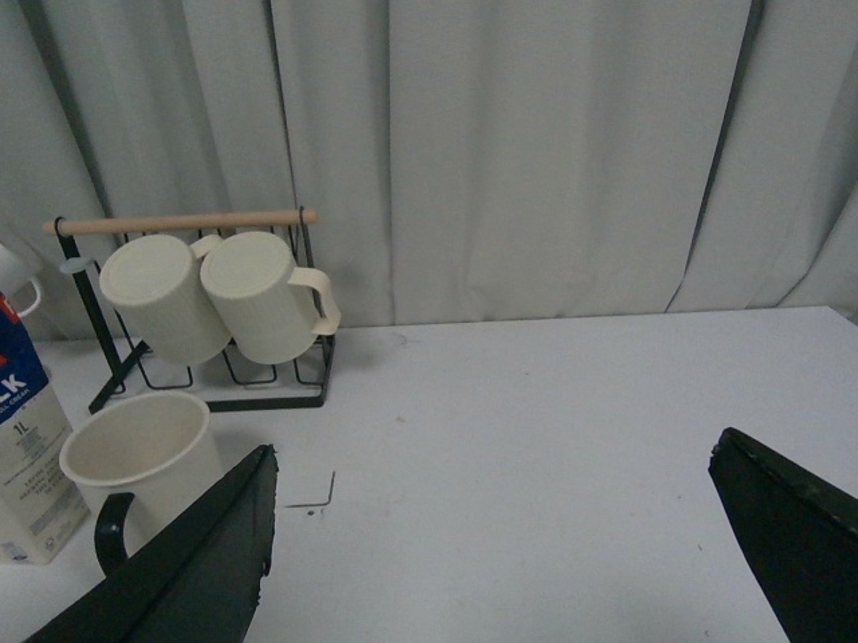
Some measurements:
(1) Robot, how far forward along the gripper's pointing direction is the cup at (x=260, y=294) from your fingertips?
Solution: 0.300 meters.
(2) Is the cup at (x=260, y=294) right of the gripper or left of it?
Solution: Left.
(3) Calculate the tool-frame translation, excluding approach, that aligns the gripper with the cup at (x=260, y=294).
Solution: 0.142 meters to the left, 0.117 meters down.
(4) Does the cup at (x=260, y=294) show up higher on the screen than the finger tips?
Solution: Yes.
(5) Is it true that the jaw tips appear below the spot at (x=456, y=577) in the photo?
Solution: No.
